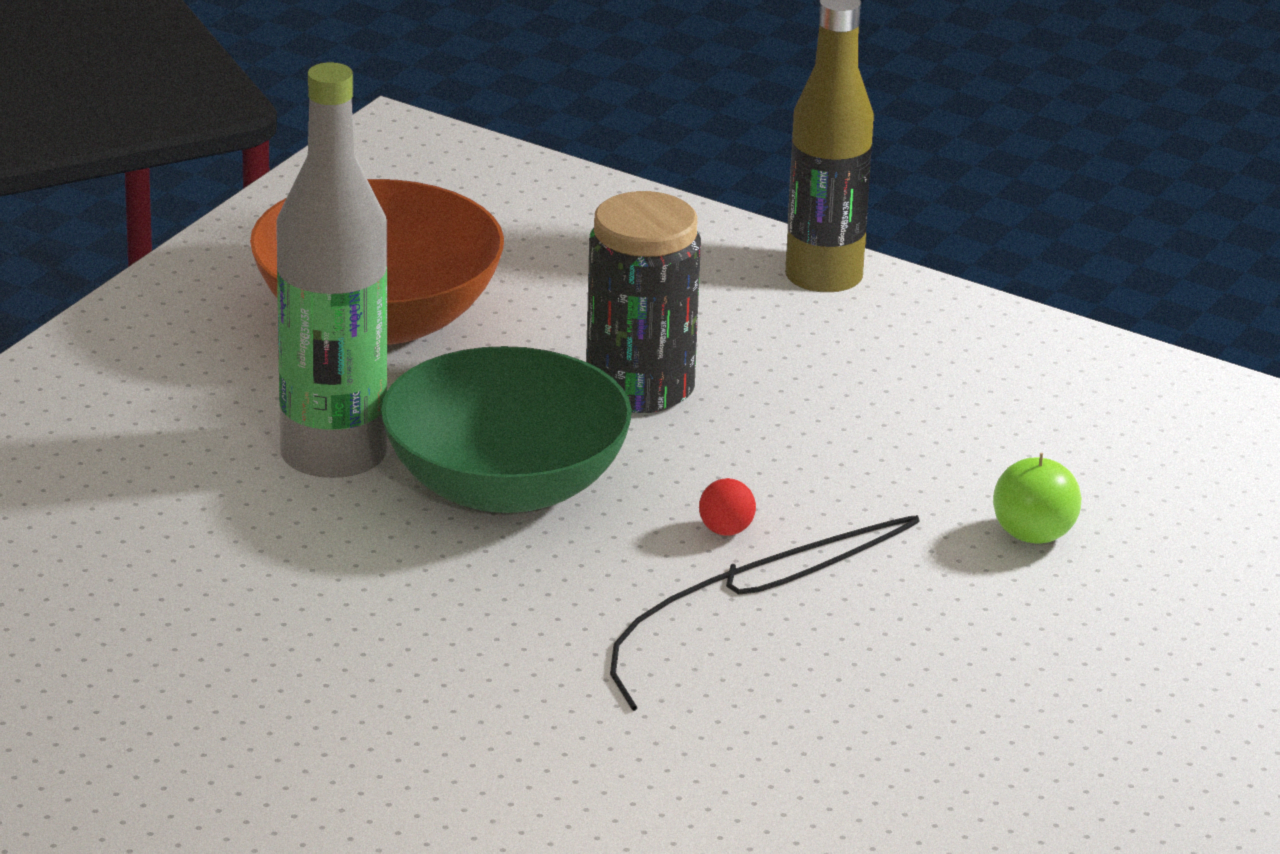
Depth estimate for the surface at [446, 406], please. -> The camera is 312 centimeters from the surface at [446, 406].
Depth check: is the bottle seen at [830, 161] in front of the surface at [58, 82] from the camera's point of view? Answer yes or no. -> yes
Looking at this photo, what's the depth of the ball seen at [727, 506]? -> That's 301 centimeters.
